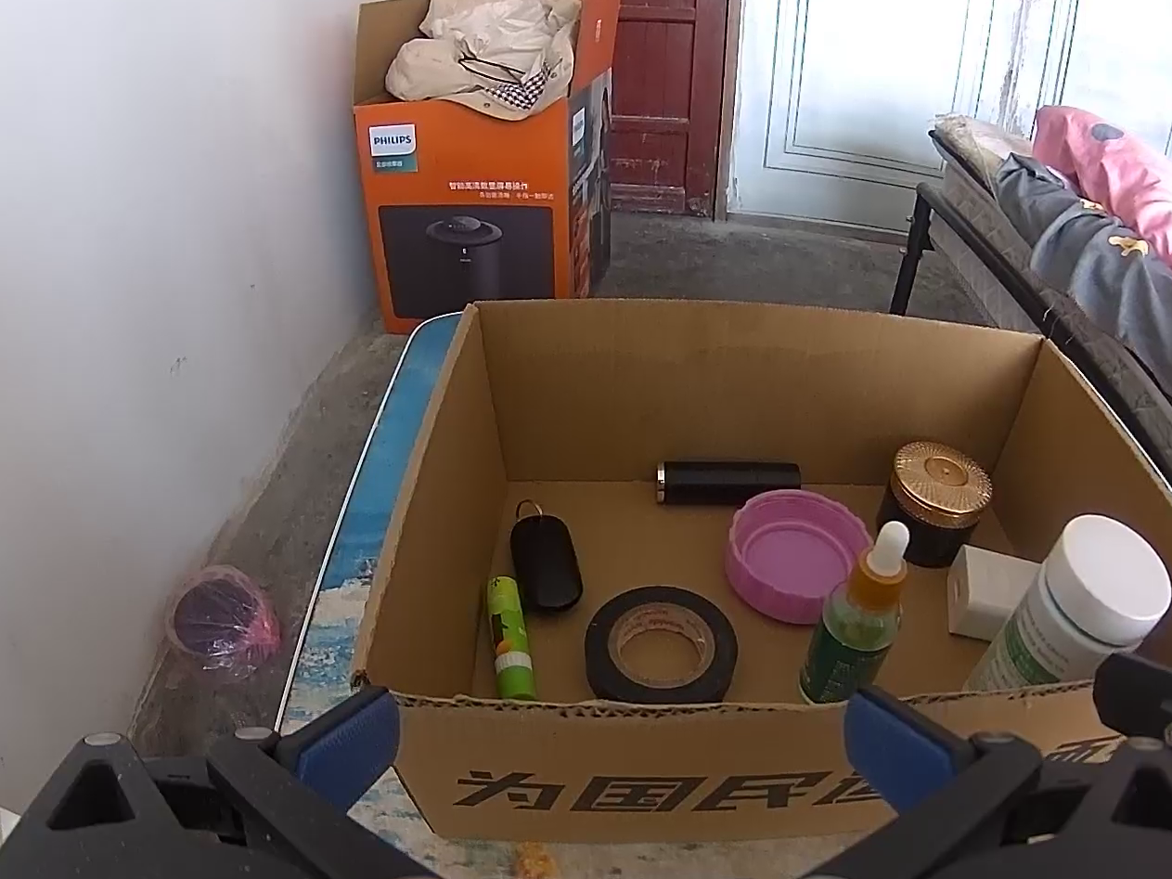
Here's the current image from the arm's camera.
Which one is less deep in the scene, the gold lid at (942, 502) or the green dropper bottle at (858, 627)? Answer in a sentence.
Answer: Of the gold lid at (942, 502) and the green dropper bottle at (858, 627), the lower depth value goes to the green dropper bottle.
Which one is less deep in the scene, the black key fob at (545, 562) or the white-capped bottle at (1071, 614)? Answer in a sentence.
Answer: Of the black key fob at (545, 562) and the white-capped bottle at (1071, 614), the lower depth value goes to the white-capped bottle.
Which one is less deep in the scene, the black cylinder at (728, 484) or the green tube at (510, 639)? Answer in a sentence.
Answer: Of the black cylinder at (728, 484) and the green tube at (510, 639), the lower depth value goes to the green tube.
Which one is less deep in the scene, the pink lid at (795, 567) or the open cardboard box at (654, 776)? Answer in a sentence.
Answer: Of the pink lid at (795, 567) and the open cardboard box at (654, 776), the lower depth value goes to the open cardboard box.
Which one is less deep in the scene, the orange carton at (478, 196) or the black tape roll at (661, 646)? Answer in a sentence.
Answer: Of the orange carton at (478, 196) and the black tape roll at (661, 646), the lower depth value goes to the black tape roll.
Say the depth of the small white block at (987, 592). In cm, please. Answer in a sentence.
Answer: The range from the camera to the small white block at (987, 592) is 30.7 cm.
